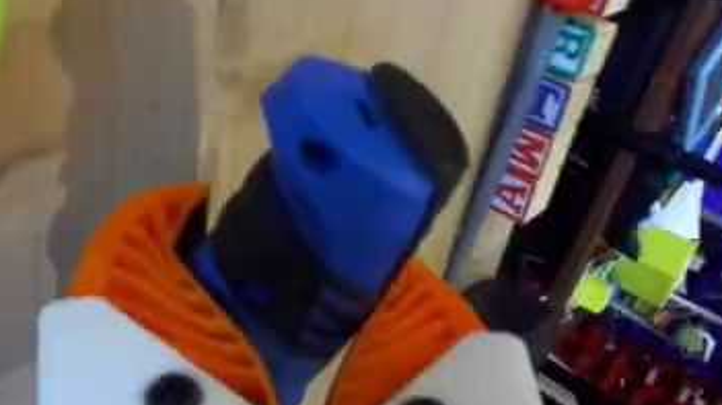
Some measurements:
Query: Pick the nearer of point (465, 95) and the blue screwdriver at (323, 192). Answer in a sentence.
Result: Comparing point (465, 95) with the blue screwdriver at (323, 192), the nearer to the camera is the blue screwdriver at (323, 192).
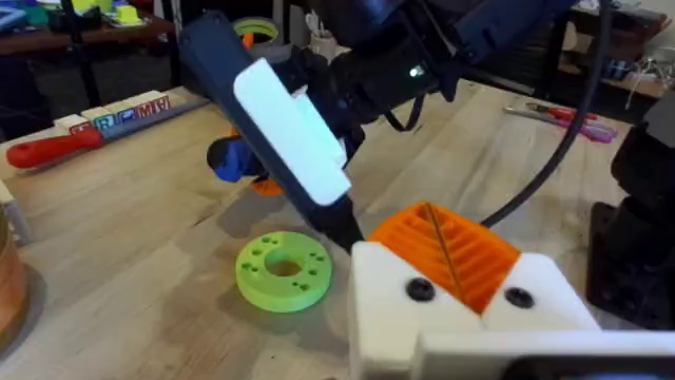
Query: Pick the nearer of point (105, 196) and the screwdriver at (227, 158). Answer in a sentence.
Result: Comparing point (105, 196) with the screwdriver at (227, 158), the nearer to the camera is the screwdriver at (227, 158).
